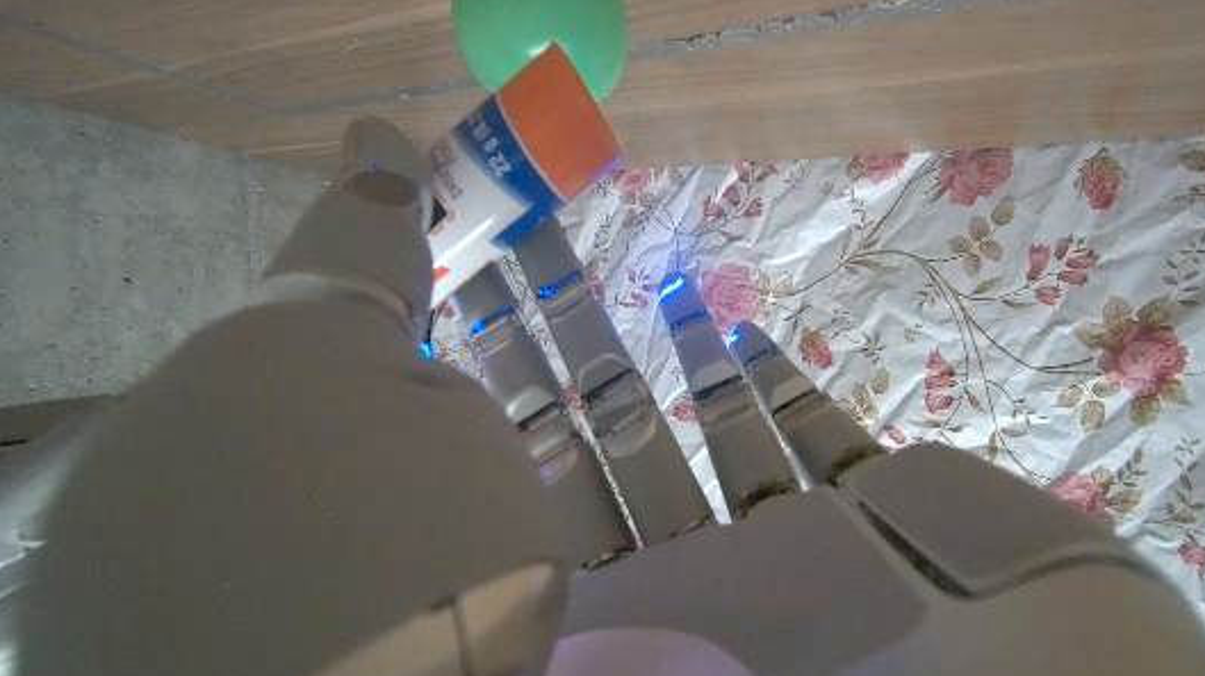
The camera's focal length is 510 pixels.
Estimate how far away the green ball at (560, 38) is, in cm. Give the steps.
Actual size ~ 6.6 cm
Edge pixels: (456, 38), (627, 38)
Size in pixels = 627 - 456 = 171 px
Distance = focal length * actual size / size in pixels = 510 * 6.6 / 171 = 19.7 cm
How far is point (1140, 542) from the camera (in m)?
0.444
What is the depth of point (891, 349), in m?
0.524
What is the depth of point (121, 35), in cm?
35.2
